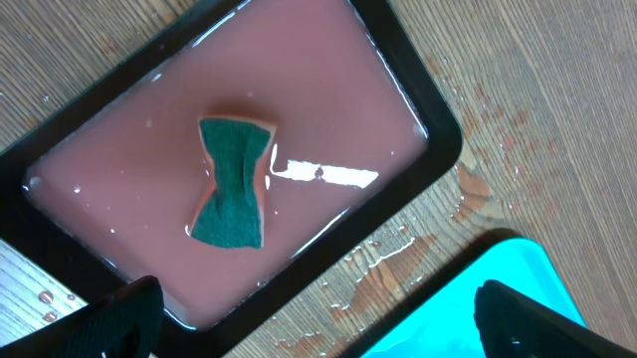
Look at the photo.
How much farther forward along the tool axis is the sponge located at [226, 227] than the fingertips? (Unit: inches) 4.5in
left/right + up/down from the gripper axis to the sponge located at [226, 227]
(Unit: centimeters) Left 6.4cm / down 5.5cm
